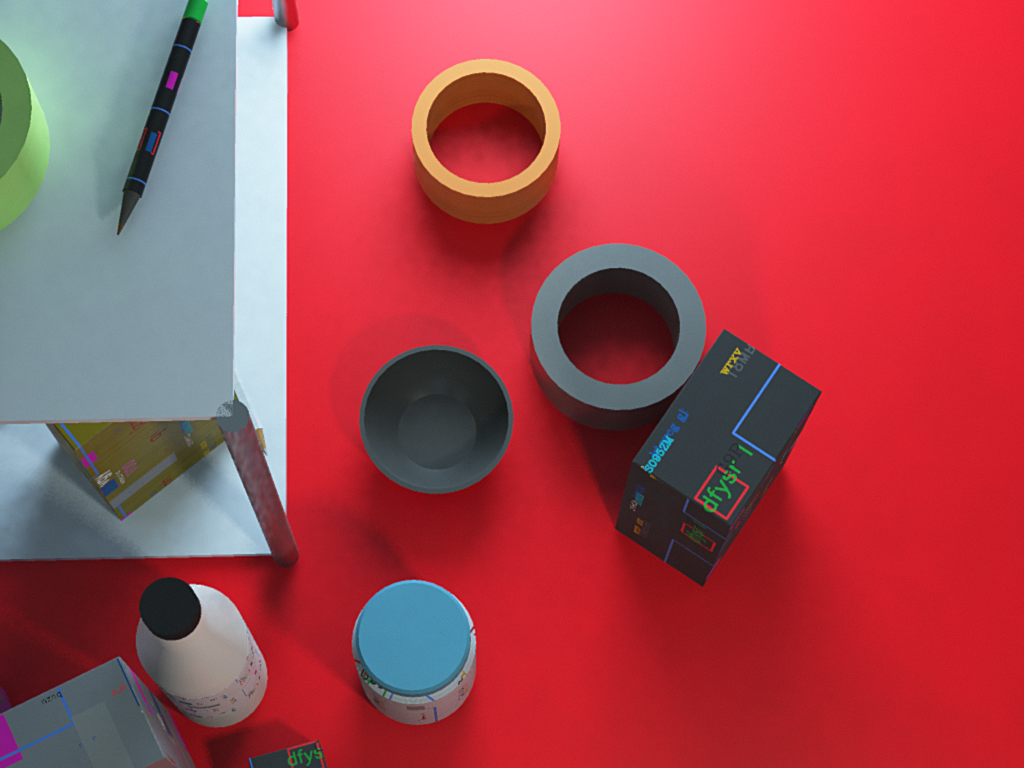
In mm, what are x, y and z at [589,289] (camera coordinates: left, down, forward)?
(-49, -60, 1441)

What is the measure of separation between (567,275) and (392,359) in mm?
120

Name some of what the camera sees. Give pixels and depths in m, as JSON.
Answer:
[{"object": "pen", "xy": [161, 108], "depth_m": 1.136}]

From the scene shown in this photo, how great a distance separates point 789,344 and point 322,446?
0.304 m

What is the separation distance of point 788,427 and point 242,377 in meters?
0.367

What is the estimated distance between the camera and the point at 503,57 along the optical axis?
59.19 inches

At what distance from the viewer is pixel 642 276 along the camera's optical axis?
4.650 feet

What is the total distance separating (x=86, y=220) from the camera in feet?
3.703

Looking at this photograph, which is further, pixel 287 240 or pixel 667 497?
pixel 287 240

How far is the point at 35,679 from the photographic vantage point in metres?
1.382

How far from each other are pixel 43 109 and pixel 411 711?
41.2 cm

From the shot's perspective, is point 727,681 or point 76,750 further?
point 727,681

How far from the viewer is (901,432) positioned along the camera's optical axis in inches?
56.45

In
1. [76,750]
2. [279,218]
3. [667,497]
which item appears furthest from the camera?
[279,218]

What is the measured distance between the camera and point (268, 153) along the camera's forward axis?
4.841 feet

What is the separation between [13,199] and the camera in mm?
1111

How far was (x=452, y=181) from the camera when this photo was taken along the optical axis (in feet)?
4.680

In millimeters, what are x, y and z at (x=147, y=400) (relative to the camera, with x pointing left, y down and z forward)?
(177, 8, 1103)
